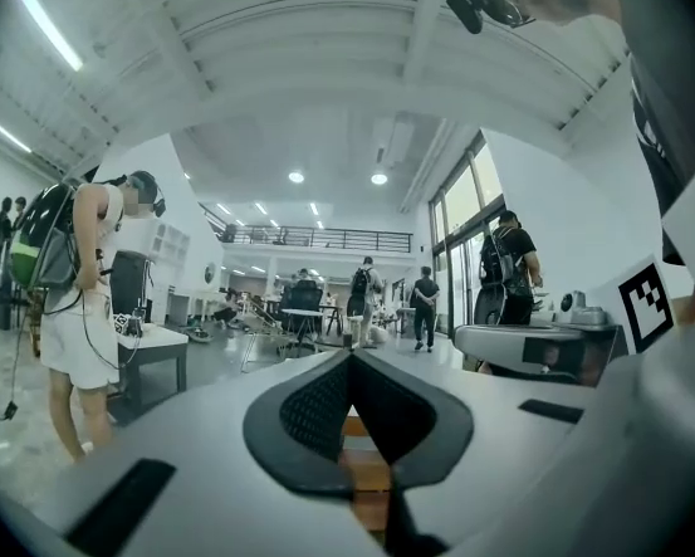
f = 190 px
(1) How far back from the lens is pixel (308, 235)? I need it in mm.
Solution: 7158 millimeters
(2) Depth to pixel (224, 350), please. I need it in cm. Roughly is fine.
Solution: 226 centimeters
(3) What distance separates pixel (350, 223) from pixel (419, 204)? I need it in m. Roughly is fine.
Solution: 2.67 meters
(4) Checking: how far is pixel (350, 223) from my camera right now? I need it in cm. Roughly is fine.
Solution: 710 centimeters
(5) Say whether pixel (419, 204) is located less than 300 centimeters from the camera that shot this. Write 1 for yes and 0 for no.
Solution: 0
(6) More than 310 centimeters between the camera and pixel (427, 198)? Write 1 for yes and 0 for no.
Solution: 1
